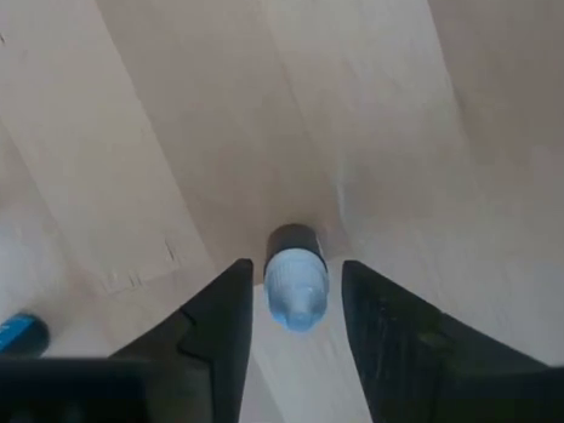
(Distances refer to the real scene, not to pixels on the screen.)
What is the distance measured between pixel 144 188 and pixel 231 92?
0.142ft

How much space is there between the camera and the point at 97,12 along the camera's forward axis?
0.118 m

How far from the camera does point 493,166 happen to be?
0.426 feet

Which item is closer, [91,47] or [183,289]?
[91,47]

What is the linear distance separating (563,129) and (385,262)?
0.069 m

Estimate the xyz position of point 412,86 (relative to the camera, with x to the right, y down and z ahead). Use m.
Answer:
(0.041, -0.039, 0.124)

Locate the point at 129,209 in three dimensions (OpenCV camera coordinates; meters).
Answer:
(-0.053, -0.001, 0.134)

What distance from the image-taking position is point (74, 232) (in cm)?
13.6

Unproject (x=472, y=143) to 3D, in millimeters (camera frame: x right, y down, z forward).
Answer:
(61, -22, 128)

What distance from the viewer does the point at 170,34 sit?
12.0 cm

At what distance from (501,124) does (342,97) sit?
5.1 centimetres

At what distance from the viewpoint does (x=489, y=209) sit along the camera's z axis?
13.3 centimetres

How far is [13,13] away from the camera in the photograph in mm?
118

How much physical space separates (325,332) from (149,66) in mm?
110

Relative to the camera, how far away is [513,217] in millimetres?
134

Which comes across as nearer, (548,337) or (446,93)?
(446,93)

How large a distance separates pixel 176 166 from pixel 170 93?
0.023m

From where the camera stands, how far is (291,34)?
120mm

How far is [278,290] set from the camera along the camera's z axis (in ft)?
0.339

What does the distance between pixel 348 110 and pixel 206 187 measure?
5.2 cm
